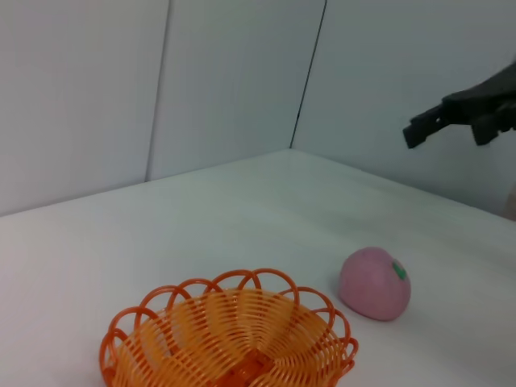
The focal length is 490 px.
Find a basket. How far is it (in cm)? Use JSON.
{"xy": [229, 339], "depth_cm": 33.8}
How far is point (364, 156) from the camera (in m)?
0.91
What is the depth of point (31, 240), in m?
0.44
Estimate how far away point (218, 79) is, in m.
0.68
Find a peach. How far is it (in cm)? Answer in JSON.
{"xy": [375, 283], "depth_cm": 41.2}
